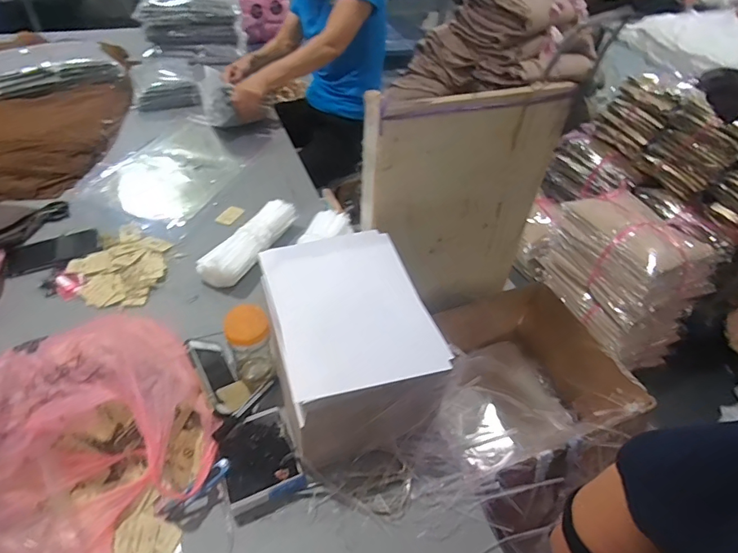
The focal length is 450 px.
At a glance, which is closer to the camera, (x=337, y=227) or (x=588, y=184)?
(x=337, y=227)

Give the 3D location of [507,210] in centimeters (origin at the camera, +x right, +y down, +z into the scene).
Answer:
(27.7, -13.2, 89.3)

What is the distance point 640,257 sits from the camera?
52.31 inches

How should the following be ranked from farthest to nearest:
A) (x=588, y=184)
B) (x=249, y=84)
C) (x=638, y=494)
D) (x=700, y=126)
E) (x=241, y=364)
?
(x=588, y=184), (x=700, y=126), (x=249, y=84), (x=241, y=364), (x=638, y=494)

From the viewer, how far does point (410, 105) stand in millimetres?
654

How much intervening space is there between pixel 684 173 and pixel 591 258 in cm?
43.6

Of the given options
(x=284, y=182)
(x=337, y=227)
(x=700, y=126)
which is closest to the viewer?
(x=337, y=227)

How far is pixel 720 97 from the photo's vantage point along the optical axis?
1369mm

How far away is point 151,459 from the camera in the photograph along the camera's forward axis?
54.0cm

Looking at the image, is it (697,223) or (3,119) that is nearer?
(3,119)

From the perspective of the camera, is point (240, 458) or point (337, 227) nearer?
point (240, 458)

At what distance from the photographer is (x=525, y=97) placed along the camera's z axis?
711 mm

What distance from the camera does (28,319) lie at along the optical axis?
77.1 cm

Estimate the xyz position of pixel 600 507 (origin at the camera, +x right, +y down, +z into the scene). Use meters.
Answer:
(0.203, 0.202, 0.391)

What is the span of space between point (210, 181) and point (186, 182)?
0.056 metres

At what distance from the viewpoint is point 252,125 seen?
1.318 meters

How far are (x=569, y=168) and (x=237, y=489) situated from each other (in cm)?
171.0

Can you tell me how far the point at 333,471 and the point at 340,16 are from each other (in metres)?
1.123

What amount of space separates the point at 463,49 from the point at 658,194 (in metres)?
1.002

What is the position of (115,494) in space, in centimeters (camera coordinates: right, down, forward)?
(-31.6, 27.2, 55.6)

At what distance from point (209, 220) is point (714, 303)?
5.193ft

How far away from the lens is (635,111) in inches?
62.27

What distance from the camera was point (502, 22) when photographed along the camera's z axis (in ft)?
5.759
